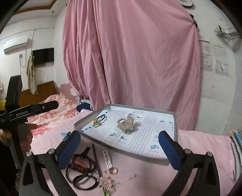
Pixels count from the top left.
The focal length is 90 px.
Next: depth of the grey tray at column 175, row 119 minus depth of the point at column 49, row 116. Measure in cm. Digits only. -77.8
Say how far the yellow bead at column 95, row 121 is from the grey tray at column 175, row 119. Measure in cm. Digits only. 31.6
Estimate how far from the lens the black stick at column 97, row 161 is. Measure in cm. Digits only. 21.2
